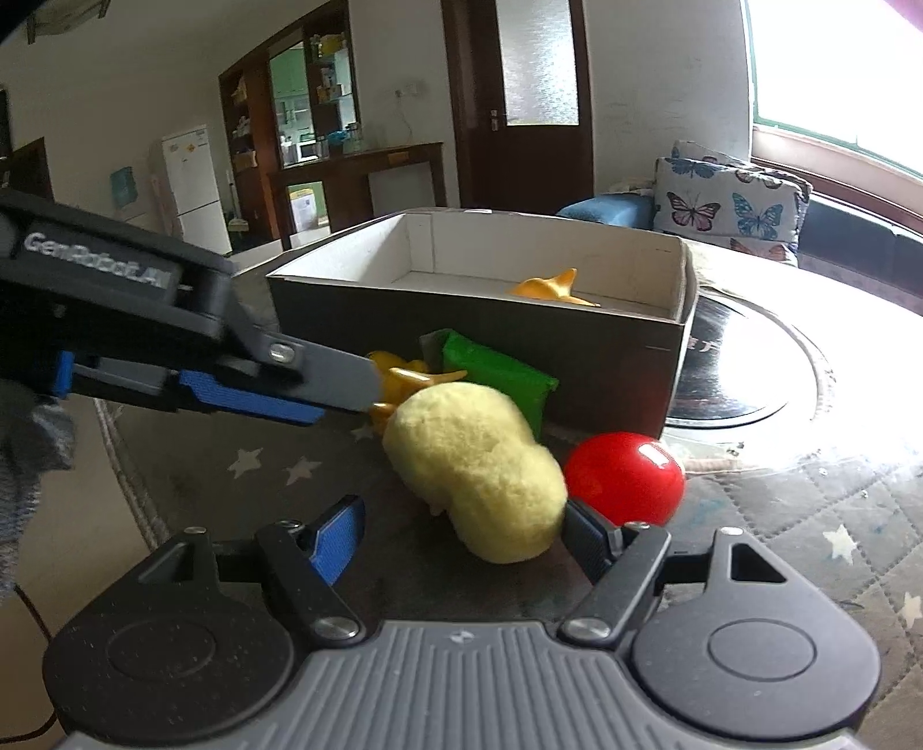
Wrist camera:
1. After spinning the image a half circle, would the red ball lie left or right of centre?
left
2. From the camera's view, which of the two is not the rightmost: the pale yellow plush toy or the red ball?
the pale yellow plush toy
